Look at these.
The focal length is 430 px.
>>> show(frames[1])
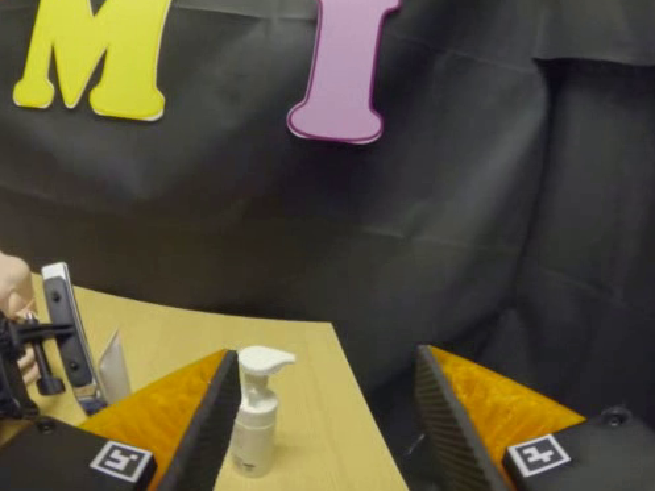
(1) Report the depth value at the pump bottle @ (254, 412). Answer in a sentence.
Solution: The camera is separated from the pump bottle @ (254, 412) by 14 in.
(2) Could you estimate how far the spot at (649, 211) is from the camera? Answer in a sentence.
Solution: From the viewpoint of this photo, the spot at (649, 211) is 25 in away.
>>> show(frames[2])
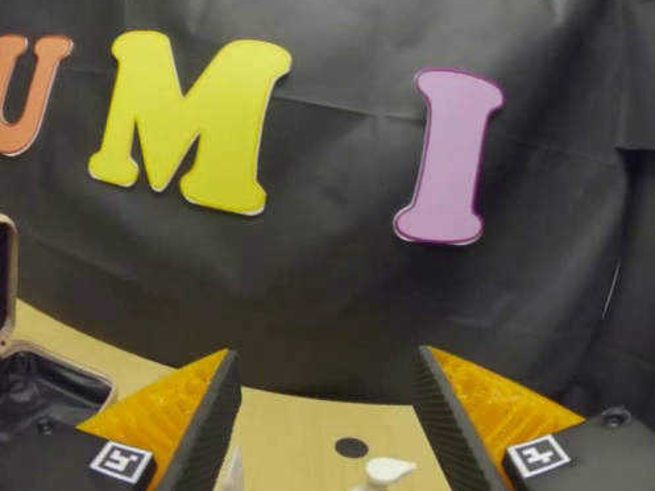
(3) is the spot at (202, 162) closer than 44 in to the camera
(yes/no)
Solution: yes
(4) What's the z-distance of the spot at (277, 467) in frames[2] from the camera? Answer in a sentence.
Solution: From where the picture was taken, the spot at (277, 467) in frames[2] is about 23 in away.
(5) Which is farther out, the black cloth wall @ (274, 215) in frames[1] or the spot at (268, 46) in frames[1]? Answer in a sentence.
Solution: Measured from the camera, the farther of the black cloth wall @ (274, 215) in frames[1] and the spot at (268, 46) in frames[1] is the black cloth wall @ (274, 215) in frames[1].
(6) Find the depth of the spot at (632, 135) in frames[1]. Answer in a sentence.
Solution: The scene depth at the spot at (632, 135) in frames[1] is 25 in.
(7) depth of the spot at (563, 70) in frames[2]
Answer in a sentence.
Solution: The scene depth at the spot at (563, 70) in frames[2] is 27 in.
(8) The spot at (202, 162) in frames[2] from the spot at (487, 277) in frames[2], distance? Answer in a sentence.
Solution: A straight line from the spot at (202, 162) in frames[2] to the spot at (487, 277) in frames[2] would be 22 in long.
